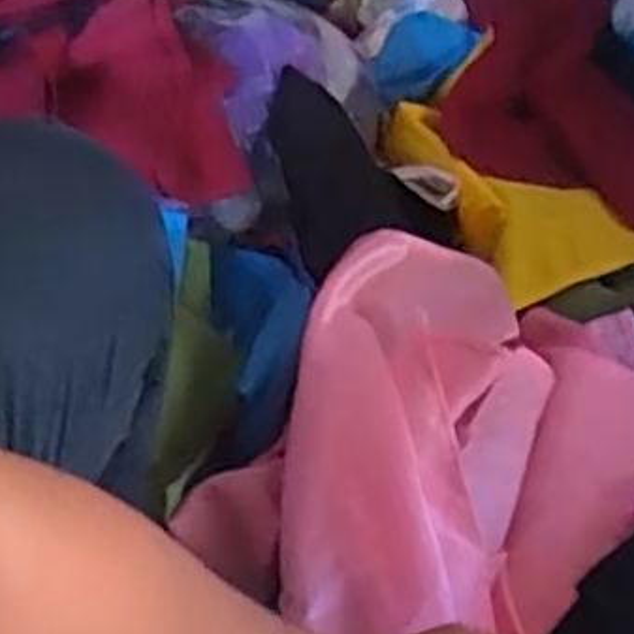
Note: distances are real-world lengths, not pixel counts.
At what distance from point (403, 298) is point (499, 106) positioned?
1.022ft

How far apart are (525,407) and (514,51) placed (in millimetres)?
446

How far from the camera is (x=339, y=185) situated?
0.863 metres

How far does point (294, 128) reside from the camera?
84.4cm

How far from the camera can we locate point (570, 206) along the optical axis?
917 mm

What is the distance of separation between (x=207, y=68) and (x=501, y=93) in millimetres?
316

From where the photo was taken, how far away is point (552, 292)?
2.817ft

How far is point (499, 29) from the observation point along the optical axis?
1.075 meters

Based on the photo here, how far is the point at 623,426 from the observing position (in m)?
0.759

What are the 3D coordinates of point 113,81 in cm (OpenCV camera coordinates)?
(-14.2, -16.4, 83.1)

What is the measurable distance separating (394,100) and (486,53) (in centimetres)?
11.3

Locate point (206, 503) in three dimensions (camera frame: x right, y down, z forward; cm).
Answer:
(-6.7, 11.2, 70.7)

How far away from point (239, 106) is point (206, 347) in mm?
182

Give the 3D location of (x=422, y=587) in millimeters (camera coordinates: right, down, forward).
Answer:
(60, 154, 662)

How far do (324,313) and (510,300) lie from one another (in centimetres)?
16.4

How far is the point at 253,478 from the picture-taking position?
0.715 meters

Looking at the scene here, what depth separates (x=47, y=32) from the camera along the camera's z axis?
2.751 ft

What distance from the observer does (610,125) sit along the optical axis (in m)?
1.016
